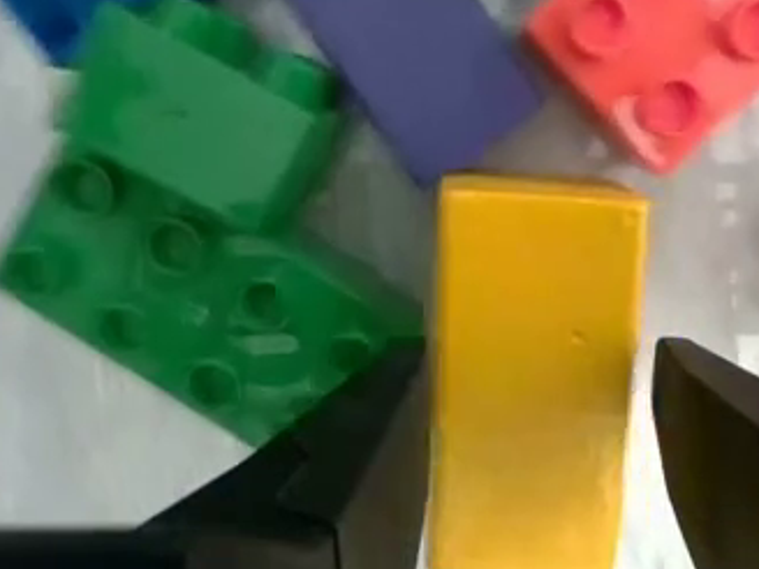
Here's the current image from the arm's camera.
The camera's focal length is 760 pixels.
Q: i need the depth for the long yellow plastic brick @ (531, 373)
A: approx. 4.3 inches
